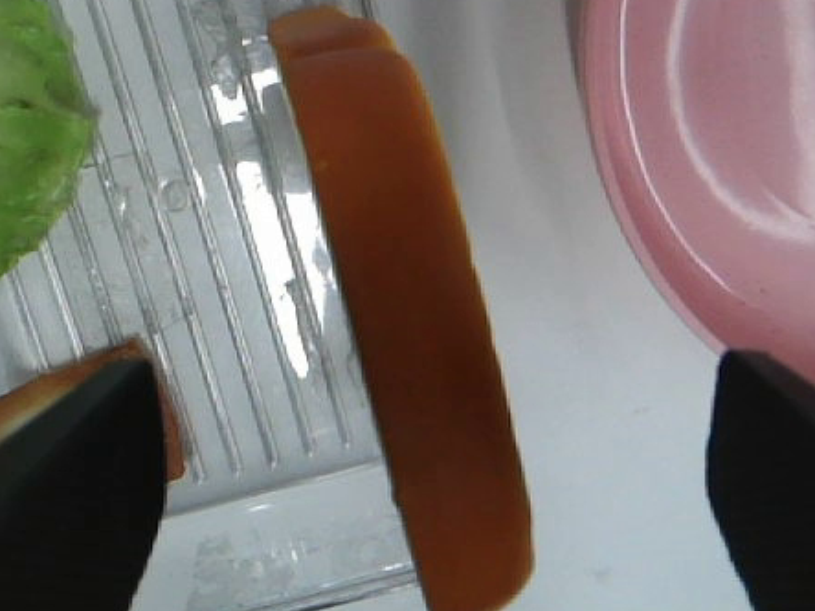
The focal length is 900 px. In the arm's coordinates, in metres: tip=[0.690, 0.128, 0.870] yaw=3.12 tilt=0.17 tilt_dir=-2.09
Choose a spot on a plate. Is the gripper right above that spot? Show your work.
Plate: pixel (801, 48)
Going straight down, the gripper lands at: (432, 416)
Error right in the image ≈ 0.115 m
Error up in the image ≈ 0.041 m
Image right, in the arm's axes = (cos(yaw), sin(yaw)) = (cos(3.12), sin(3.12)) = (-1.000, 0.022)
Image up, in the arm's axes = (-sin(yaw), cos(yaw)) = (-0.022, -1.000)
Move = error right × image right + error up × image up = 0.115 × (-1.000, 0.022) + 0.041 × (-0.022, -1.000) = (-0.116, -0.038) m
Target = tip + move = (0.690, 0.128) + (-0.116, -0.038) = (0.574, 0.090) m
Length of the move = √((-0.116)² + (-0.038)²) = 0.122 m
Lined up (within 0.02 m)? 0.122 ≥ 0.02, so no
